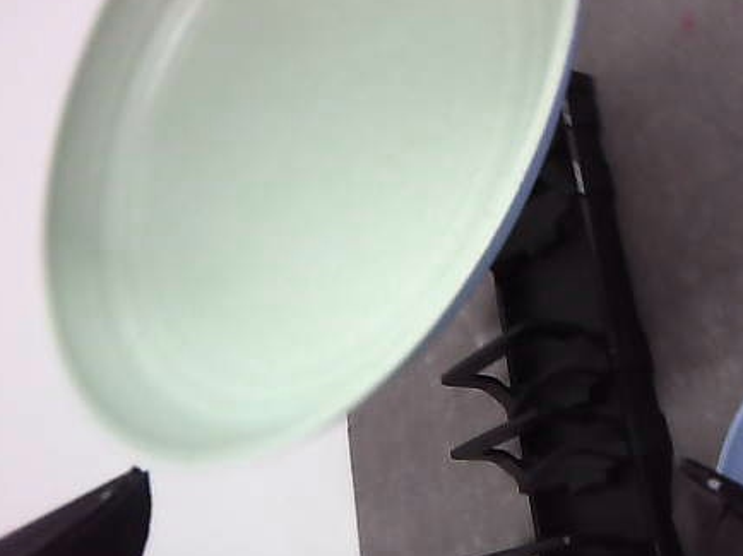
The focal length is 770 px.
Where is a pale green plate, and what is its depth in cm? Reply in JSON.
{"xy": [315, 101], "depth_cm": 27.3}
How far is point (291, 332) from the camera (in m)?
0.256
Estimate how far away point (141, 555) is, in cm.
12.6
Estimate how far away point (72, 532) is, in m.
0.105
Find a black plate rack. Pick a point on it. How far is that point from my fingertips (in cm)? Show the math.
Where the fingertips would meet: at (413, 489), depth ~ 13.3 cm
Black plate rack: at (581, 442), depth ~ 44.8 cm
Ahead = object depth - fingertip depth = 44.8 - 13.3 = 31.5 cm
Right of the fingertips ~ 9.7 cm
Down from the fingertips ~ 3.6 cm
Straight-line distance = sqrt(ahead**2 + right**2 + down**2) = sqrt(31.5**2 + 9.7**2 + 3.6**2) = 33.2 cm
